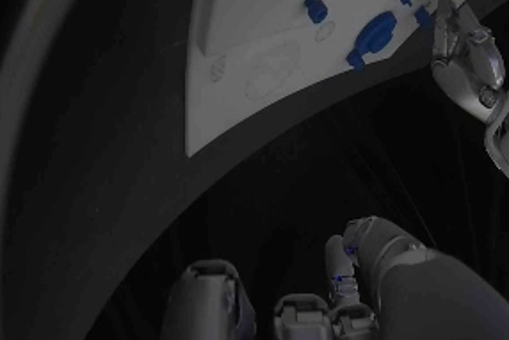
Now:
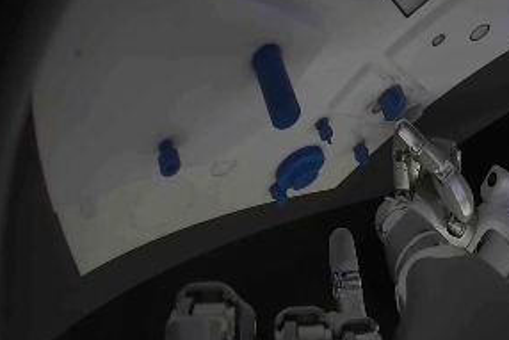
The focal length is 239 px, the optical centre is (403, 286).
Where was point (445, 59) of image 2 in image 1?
out of view
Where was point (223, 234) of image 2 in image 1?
[301, 107]
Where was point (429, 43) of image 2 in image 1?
out of view
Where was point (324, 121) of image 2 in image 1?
out of view
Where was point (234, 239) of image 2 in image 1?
[306, 114]
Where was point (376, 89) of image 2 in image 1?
out of view
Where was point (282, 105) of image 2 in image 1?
out of view
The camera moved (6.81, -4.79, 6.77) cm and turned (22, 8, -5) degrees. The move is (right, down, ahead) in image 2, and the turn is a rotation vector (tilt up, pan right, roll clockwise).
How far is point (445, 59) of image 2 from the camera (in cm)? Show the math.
Same point in image 1: out of view, so can't triangulate
Depth ~ 21.1 cm
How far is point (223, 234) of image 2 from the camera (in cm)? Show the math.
Same point in image 1: (301, 107)
Lens distortion: too large to triangulate
Depth ~ 28.2 cm
